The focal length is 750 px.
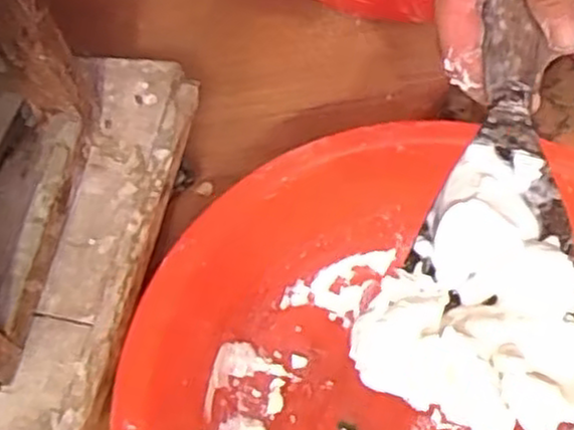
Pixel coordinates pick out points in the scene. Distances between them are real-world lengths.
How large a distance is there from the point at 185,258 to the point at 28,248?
11.9 centimetres

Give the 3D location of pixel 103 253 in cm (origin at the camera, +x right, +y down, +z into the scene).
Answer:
(-13.1, 2.9, 56.1)

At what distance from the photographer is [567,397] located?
22.9 centimetres

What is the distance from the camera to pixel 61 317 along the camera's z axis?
0.539 m

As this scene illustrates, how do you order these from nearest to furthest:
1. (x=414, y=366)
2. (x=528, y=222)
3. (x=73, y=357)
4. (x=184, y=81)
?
(x=414, y=366), (x=528, y=222), (x=73, y=357), (x=184, y=81)

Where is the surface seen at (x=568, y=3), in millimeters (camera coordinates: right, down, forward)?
(115, -85, 295)

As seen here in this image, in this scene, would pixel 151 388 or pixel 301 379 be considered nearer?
pixel 151 388

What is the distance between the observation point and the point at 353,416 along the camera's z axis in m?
0.559

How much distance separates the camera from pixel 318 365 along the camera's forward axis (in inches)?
22.89

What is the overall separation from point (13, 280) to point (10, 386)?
7.1cm

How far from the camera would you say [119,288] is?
544 millimetres

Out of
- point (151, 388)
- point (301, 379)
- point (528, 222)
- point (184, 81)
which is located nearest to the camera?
point (528, 222)

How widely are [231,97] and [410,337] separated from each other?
0.510 meters

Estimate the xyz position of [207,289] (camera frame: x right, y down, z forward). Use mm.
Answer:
(-52, 51, 512)

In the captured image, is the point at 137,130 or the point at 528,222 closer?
the point at 528,222

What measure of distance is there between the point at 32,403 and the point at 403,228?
0.299m

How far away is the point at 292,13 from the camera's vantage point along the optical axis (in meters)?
0.769

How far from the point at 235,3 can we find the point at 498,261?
0.595m

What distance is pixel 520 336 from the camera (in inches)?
9.47

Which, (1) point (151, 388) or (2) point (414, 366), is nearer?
(2) point (414, 366)

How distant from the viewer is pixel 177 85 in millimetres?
632

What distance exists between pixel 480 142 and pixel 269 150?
0.419 m

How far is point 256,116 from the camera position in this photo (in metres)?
0.711
